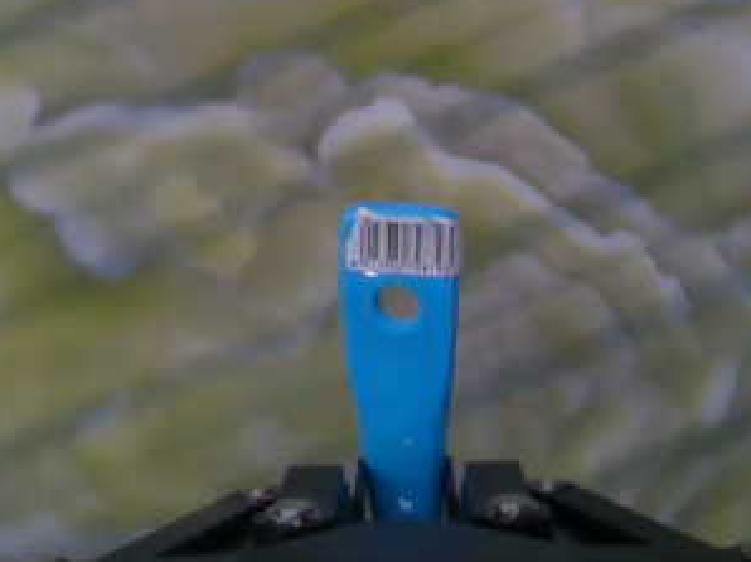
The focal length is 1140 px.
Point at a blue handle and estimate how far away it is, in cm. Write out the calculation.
Pixel: (399, 238)
Opposite edges: (349, 360), (452, 360)
Span in pixels = 452 − 349 = 103 px
Real span ≈ 1.4 cm
Depth = focal length × real span / span in pixels = 1140 × 1.4 / 103 = 15.5 cm
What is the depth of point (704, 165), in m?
0.348
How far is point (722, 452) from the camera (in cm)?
34.8
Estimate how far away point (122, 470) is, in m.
0.350
